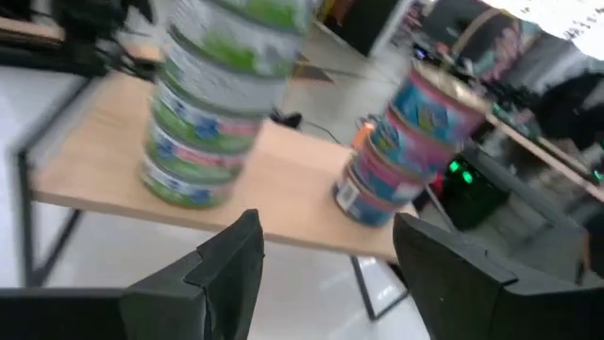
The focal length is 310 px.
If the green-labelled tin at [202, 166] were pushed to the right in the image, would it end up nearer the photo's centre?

yes

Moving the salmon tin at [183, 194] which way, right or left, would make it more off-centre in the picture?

left

